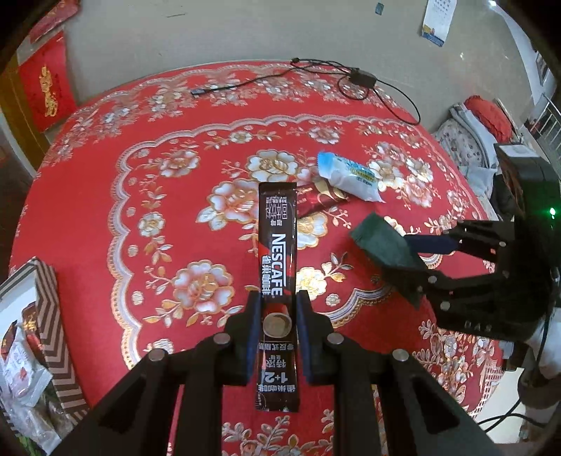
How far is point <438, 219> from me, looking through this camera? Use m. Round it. 0.24 m
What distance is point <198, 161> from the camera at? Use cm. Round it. 22 cm
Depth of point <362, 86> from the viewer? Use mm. 411 mm
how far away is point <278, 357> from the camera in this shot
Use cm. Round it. 11 cm
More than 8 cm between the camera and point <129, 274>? Yep
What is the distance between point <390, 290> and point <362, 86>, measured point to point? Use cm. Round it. 51 cm
